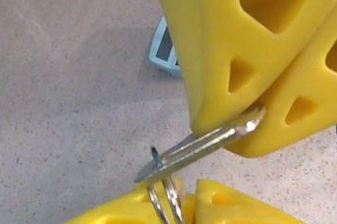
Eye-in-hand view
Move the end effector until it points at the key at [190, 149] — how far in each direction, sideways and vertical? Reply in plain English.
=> The alignment correction needed for the key at [190, 149] in the gripper's own frame is 0.1 cm right and 2.7 cm up.
